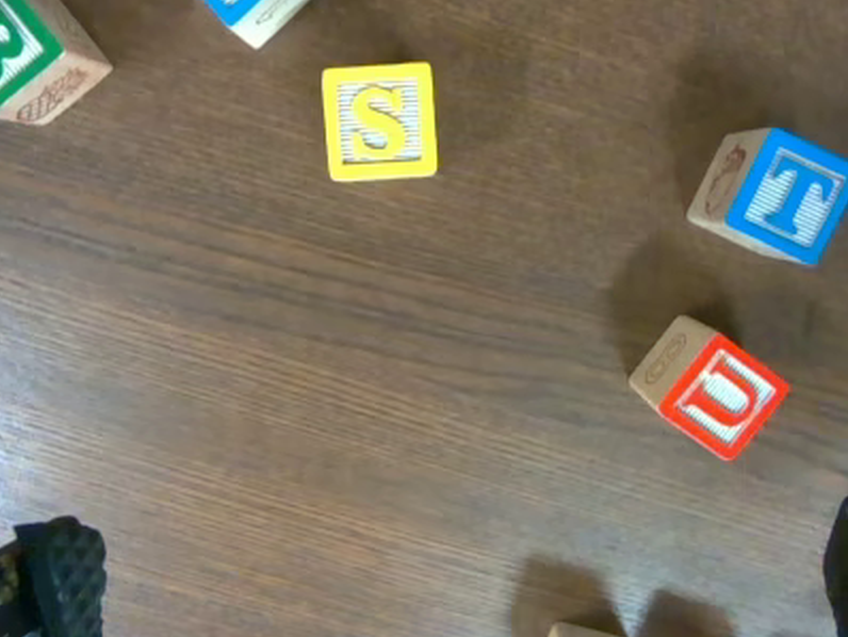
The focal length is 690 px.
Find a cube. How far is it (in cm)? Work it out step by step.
Pixel: (776, 190)
Edges: (712, 162), (836, 224)
Apparent span = sqrt((836 - 712)^2 + (224 - 162)^2) = 139 px
Real span ≈ 4.0 cm
Distance = focal length * real span / apparent span = 690 * 4.0 / 139 = 19.9 cm
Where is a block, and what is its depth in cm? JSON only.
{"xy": [5, 39], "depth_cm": 18.5}
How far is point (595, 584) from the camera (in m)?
0.25
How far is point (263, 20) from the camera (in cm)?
19.9
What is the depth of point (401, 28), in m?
0.22
